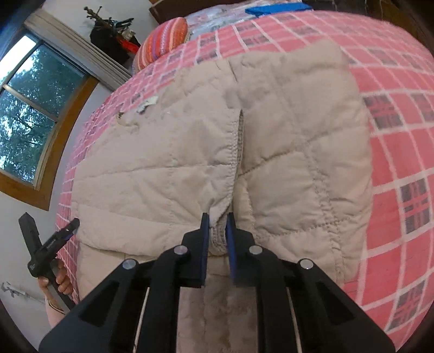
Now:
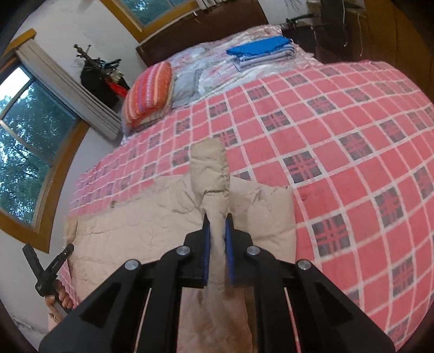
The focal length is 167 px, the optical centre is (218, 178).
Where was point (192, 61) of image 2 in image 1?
[209, 20]
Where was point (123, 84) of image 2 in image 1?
[134, 42]
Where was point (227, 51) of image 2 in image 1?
[246, 10]
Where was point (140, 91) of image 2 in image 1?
[154, 41]
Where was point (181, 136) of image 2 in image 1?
[206, 47]
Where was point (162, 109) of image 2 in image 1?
hidden
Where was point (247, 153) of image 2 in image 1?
[280, 47]
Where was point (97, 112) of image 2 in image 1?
[106, 68]
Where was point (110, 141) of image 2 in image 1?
hidden
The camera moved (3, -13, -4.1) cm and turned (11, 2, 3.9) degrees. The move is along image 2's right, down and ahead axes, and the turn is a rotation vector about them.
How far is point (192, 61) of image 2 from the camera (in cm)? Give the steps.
In image 1: (209, 20)
Lens distortion: too large to triangulate
Estimated depth ≈ 148.3 cm
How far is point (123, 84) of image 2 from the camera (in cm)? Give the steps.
In image 1: (134, 42)
Lens distortion: too large to triangulate
Estimated depth ≈ 173.7 cm
